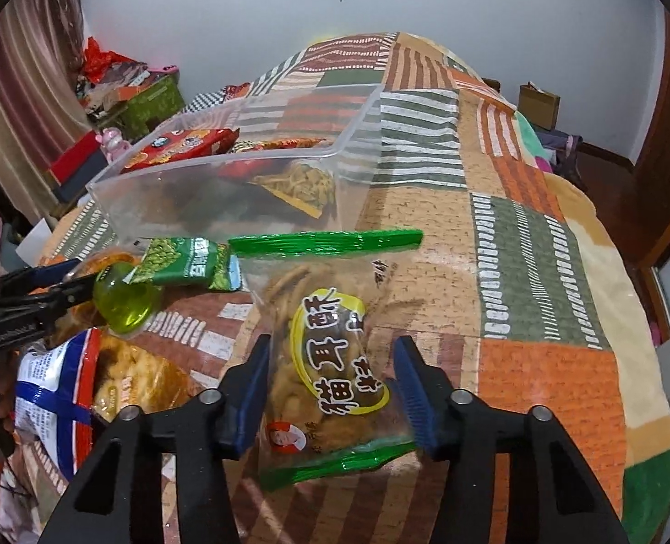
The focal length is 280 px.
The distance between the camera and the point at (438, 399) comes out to 7.4 centimeters.
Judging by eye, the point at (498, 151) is 30.1 centimeters from the camera.
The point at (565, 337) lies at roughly 11.5 centimeters from the camera.
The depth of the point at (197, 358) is 13.8 centimeters.
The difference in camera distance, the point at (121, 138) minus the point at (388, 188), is 56.8 centimeters.
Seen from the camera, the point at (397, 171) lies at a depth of 23.2 centimeters.
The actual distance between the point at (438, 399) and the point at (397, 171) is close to 20.3 centimeters.
